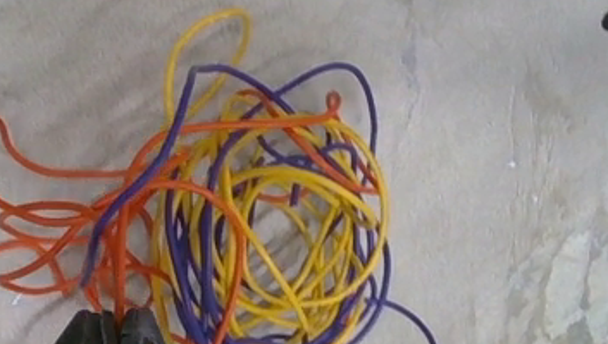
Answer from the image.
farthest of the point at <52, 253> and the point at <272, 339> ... point at <272, 339>
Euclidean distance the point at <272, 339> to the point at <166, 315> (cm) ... 4
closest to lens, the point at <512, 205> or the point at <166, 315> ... point at <166, 315>
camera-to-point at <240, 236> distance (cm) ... 21
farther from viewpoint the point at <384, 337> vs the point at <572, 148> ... point at <572, 148>
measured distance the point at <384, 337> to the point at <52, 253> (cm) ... 13
